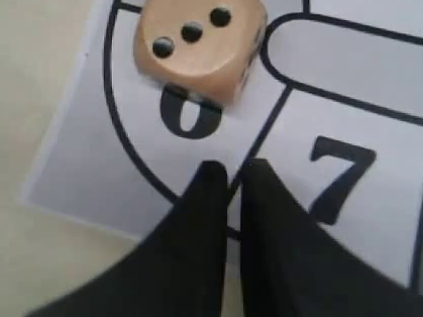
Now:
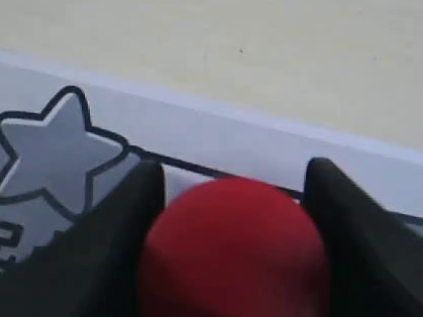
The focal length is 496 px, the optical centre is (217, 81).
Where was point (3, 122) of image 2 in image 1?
out of view
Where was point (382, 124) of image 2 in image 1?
out of view
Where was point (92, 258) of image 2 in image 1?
on the gripper
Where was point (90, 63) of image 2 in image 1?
out of view
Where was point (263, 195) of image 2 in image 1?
out of view
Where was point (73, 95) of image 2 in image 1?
out of view
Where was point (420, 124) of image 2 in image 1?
out of view
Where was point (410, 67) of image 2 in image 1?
out of view
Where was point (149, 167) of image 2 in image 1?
on the gripper
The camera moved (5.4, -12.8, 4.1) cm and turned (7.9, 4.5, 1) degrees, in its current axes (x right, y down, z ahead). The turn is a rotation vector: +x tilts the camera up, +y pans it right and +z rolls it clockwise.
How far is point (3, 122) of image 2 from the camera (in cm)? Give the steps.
Match in image 1: out of view, so can't triangulate
Depth by eye ~ 15.2 cm
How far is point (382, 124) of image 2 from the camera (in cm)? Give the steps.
Match in image 1: out of view, so can't triangulate
Depth by eye ~ 15.0 cm
